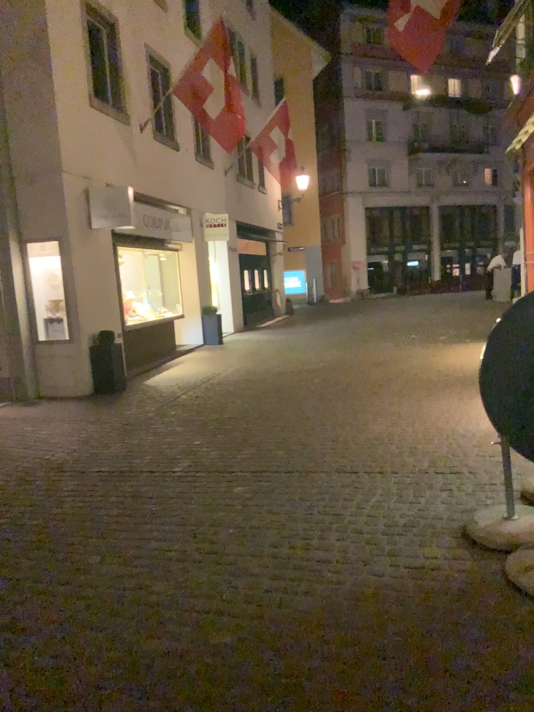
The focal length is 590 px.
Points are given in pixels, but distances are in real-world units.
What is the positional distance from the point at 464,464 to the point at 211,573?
2.00 m

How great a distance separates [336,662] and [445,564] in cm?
85

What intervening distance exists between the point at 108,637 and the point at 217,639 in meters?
0.52

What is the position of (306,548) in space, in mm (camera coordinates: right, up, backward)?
(221, -1099, -3248)

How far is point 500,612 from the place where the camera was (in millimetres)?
2457

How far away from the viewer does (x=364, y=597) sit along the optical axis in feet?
8.77

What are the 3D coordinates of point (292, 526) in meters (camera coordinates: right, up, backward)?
(0.16, -1.07, -3.57)

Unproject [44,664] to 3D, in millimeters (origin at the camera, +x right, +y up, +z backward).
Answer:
(-939, -1343, -2504)

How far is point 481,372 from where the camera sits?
3.05 metres

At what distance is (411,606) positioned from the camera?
2.56 m

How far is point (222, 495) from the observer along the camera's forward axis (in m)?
4.23

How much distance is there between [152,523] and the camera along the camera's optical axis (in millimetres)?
3867

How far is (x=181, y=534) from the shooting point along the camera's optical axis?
364 cm

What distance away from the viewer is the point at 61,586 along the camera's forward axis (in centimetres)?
316

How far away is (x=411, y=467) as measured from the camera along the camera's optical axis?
4.25m
